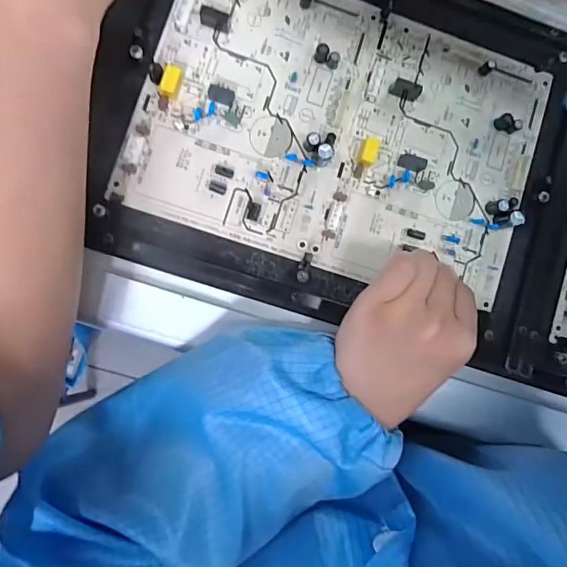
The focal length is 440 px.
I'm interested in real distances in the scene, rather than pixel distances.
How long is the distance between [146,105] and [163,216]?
0.260 feet

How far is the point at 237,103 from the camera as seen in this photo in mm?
307

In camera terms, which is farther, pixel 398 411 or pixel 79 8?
pixel 398 411

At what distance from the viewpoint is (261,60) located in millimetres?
308

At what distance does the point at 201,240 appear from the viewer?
0.308m

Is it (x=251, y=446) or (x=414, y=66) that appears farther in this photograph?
(x=414, y=66)

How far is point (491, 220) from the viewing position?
32.5 cm

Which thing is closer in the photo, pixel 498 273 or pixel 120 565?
pixel 120 565

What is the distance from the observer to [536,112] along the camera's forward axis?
32.6cm

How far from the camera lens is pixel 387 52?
0.316 m

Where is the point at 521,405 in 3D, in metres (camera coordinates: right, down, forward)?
(0.175, 0.088, 0.330)

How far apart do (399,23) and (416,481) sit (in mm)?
326

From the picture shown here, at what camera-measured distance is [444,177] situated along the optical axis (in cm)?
32.4

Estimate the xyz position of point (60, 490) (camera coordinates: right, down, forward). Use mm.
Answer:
(-136, 125, 288)

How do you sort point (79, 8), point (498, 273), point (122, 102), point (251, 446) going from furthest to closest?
point (498, 273), point (122, 102), point (251, 446), point (79, 8)

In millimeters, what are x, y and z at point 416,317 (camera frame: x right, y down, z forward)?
(73, 18, 243)

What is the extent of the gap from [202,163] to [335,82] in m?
0.115

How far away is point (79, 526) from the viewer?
10.55 inches

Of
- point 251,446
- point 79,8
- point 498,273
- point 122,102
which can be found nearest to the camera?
point 79,8

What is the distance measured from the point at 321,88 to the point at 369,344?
0.620 ft

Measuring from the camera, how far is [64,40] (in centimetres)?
20.3

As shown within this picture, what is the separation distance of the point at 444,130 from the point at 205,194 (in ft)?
0.607

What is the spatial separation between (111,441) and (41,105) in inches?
8.43
